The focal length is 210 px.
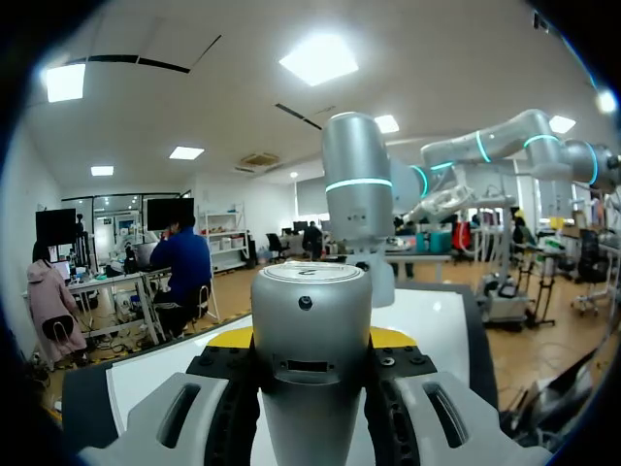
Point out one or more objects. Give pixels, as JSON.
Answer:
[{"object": "probe", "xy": [310, 290]}]

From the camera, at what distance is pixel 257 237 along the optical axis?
5588 mm

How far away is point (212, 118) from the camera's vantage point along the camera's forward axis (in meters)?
2.261

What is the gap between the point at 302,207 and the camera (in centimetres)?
608.4

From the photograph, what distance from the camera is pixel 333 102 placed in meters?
2.288

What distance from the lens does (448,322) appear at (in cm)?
42.1

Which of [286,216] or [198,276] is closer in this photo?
[198,276]

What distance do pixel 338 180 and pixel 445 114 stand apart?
3.386 m

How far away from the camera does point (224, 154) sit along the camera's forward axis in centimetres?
367.6

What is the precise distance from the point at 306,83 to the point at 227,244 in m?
4.072

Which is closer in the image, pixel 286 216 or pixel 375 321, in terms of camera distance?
pixel 375 321

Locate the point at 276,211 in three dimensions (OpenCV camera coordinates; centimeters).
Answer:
(-116.7, -86.7, 596.6)

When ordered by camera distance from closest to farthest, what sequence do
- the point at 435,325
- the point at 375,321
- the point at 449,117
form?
1. the point at 435,325
2. the point at 375,321
3. the point at 449,117

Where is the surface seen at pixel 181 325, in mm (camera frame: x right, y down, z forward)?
(-1263, 806, 1523)

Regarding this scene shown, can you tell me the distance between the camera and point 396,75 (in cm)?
160.2

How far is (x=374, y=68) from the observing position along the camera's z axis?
5.037 ft

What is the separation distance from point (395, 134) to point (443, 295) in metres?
3.627

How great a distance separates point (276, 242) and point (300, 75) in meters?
4.620
